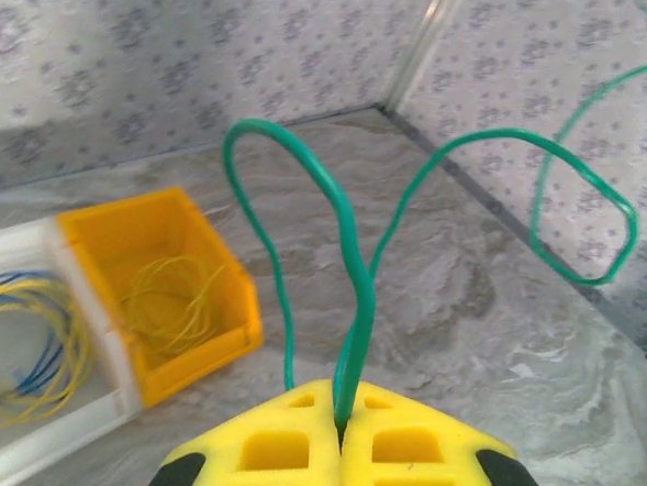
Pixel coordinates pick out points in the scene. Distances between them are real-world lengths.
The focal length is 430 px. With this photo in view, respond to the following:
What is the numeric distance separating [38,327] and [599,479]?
60.5cm

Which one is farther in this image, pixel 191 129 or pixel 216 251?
pixel 191 129

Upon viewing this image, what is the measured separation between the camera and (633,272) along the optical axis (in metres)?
0.700

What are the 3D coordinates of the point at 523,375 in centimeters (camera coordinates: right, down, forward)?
(25.7, 17.0, 54.6)

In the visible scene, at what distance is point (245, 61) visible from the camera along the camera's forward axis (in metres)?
0.591

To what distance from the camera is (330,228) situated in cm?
60.1

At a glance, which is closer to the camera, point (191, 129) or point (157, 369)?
point (157, 369)

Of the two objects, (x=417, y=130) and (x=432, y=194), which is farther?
(x=417, y=130)

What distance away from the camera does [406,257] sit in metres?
0.616

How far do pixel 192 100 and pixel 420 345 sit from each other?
0.436 meters

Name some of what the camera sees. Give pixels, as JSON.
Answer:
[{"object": "teal-green cable", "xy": [359, 298]}, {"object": "thin yellowish cable", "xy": [175, 298]}]

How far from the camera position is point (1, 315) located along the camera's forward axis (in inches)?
14.30

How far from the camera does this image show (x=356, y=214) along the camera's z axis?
63.8 centimetres

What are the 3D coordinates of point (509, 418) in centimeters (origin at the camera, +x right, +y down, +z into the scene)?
(21.7, 20.5, 49.6)

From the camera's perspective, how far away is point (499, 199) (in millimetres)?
826

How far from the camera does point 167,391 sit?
36.1 cm

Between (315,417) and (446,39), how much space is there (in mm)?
860

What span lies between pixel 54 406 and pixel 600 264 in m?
0.801
